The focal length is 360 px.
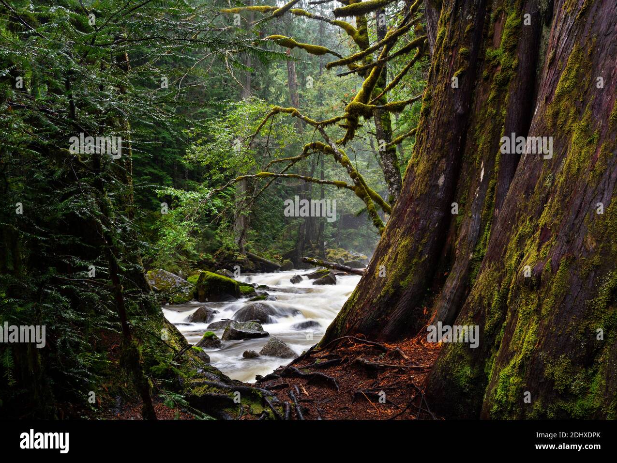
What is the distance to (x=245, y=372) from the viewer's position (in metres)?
7.22

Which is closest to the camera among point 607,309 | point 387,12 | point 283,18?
point 607,309

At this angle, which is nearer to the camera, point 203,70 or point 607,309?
point 607,309

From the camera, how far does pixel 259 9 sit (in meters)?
8.02

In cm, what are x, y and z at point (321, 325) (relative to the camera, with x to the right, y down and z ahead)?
(41, 305, 1161)

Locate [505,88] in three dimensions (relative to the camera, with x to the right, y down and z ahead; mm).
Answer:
(2085, -1514, 3762)

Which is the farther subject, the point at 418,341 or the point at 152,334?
the point at 418,341

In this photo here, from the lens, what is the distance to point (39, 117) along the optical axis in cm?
209

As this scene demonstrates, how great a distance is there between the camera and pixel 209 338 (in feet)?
29.2

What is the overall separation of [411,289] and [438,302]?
1.26 feet

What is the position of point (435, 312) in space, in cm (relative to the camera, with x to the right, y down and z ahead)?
(144, 92, 403)

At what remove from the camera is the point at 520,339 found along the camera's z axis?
2.49m

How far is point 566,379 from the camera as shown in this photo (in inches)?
86.5

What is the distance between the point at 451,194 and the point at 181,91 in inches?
123

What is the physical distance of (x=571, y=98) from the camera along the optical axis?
250 centimetres

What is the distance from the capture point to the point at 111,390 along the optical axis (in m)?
3.23

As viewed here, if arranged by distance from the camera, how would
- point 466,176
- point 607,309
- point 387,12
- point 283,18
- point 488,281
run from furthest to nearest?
point 283,18 > point 387,12 > point 466,176 > point 488,281 > point 607,309

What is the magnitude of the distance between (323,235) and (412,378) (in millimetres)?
28490

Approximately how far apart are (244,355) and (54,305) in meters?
6.32

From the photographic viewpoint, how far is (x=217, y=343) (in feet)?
29.1

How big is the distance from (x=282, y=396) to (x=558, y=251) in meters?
3.05
